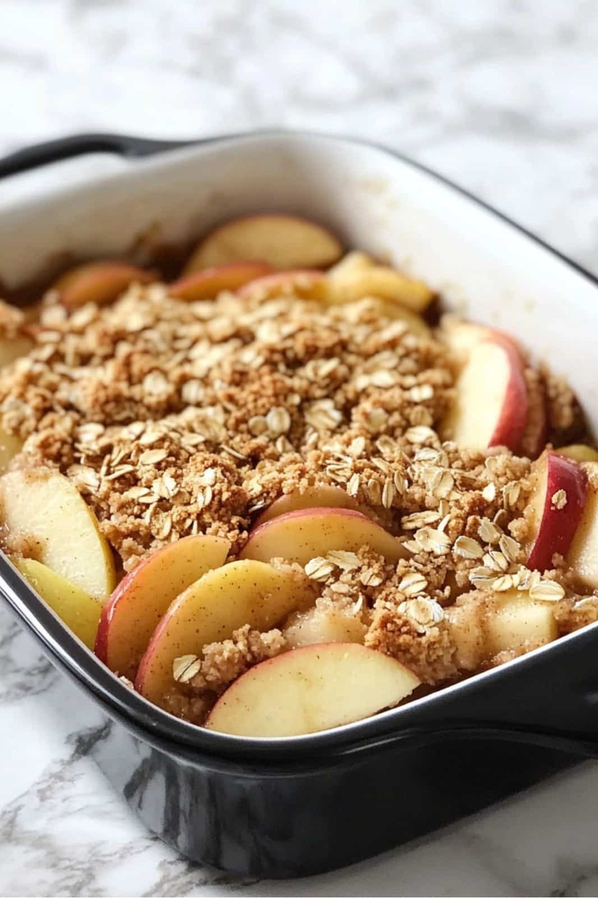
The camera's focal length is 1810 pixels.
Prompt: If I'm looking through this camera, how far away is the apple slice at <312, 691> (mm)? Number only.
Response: 578

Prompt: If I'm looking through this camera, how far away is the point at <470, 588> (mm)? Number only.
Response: 635

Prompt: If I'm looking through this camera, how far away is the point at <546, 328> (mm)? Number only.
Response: 745

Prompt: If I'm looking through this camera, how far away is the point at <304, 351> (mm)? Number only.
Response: 730

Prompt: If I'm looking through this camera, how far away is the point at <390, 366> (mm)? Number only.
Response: 732

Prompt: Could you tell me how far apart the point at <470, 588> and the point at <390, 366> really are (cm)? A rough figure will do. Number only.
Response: 13

